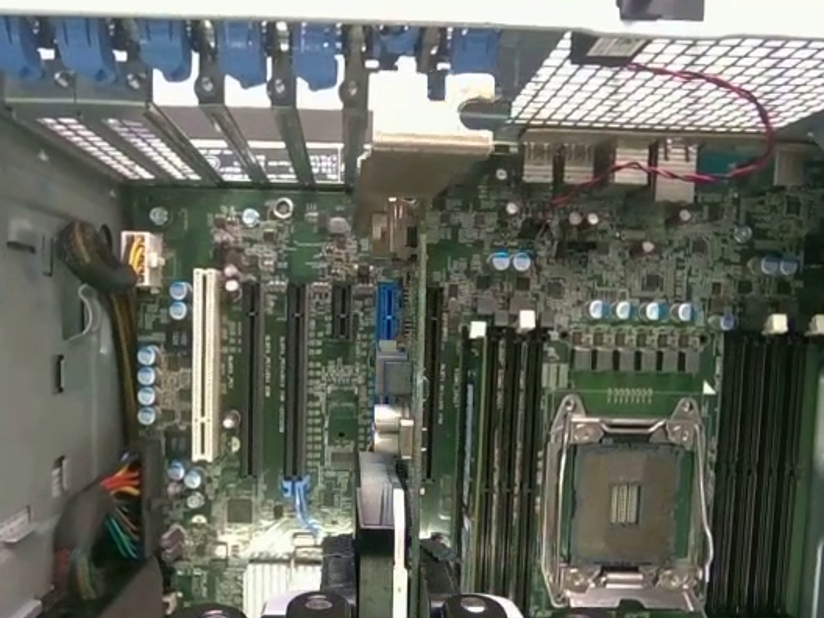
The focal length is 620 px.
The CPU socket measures 7.8cm across.
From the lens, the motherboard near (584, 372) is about 28.6cm away.
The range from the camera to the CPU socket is 29.0cm.
